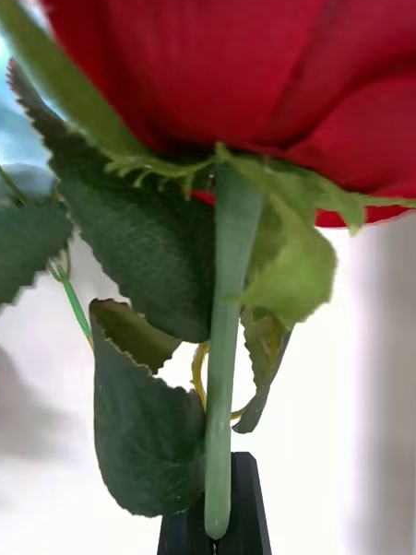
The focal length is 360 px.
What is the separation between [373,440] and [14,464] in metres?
0.23

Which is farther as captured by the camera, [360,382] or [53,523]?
[53,523]

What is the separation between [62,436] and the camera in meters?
0.23

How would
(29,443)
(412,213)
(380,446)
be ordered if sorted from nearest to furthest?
1. (412,213)
2. (380,446)
3. (29,443)

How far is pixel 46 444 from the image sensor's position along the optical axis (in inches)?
9.33

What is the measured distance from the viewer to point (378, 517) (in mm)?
216

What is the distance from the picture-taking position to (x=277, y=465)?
21.8cm

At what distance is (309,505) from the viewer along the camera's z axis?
0.22 m

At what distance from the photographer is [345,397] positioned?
20.3cm

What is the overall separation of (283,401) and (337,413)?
0.03m

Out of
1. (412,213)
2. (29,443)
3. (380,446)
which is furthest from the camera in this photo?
(29,443)

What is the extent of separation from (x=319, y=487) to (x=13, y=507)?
212 millimetres

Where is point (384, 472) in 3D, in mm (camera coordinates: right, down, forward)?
(103, 115, 209)

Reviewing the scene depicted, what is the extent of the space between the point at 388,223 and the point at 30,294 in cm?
20.4

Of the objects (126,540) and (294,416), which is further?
(126,540)

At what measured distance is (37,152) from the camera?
0.19 m

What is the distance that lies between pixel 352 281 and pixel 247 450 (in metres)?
0.12

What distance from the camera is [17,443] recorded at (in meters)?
0.24

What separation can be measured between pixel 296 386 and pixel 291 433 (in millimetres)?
31

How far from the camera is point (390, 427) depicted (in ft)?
0.67

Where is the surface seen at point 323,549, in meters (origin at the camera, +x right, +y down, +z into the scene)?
(0.073, 0.173, 0.225)

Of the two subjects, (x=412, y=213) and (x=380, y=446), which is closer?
(x=412, y=213)

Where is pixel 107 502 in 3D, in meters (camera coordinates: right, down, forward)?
(-0.068, 0.152, 0.240)
